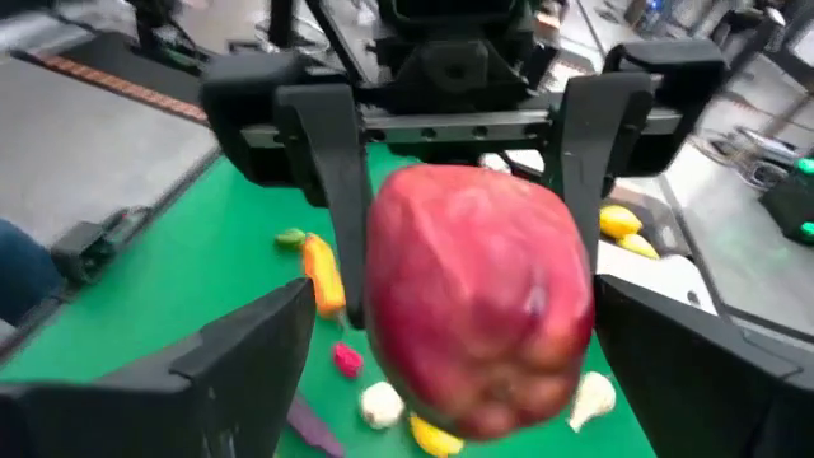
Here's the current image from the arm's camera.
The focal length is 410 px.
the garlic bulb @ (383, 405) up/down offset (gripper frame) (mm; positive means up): -244
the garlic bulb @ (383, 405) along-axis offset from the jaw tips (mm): 215
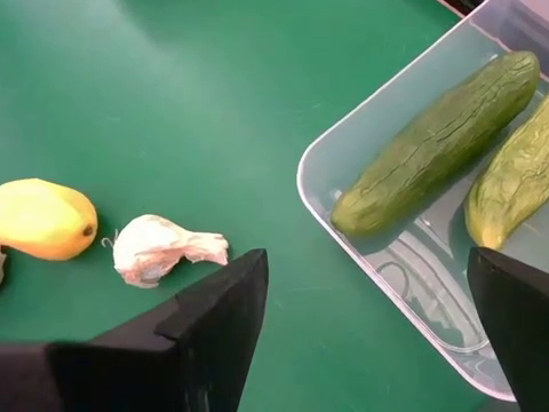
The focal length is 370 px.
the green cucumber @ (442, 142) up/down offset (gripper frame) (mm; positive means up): +14
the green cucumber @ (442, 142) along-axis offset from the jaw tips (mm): 115
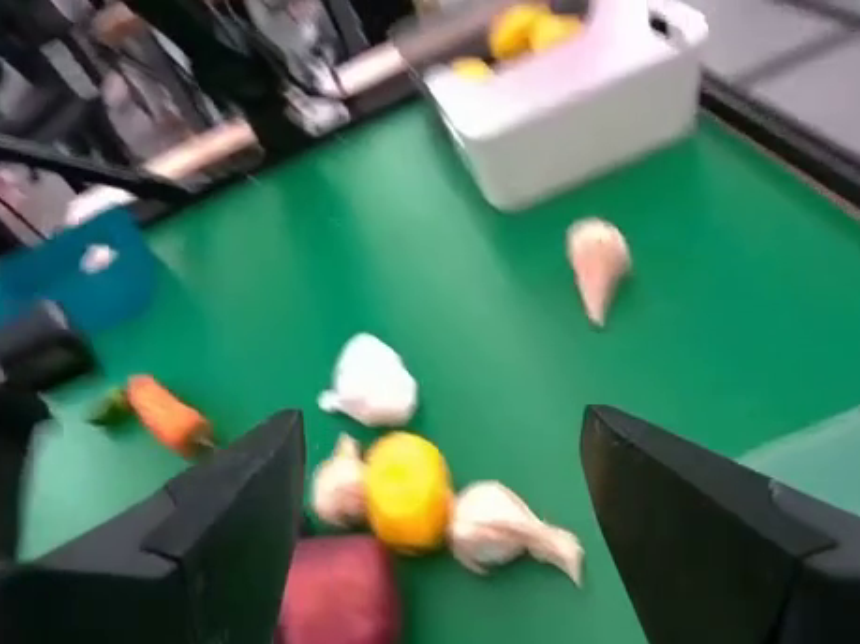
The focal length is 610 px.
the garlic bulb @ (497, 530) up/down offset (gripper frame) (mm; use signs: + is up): -143
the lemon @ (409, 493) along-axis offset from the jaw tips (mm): 180
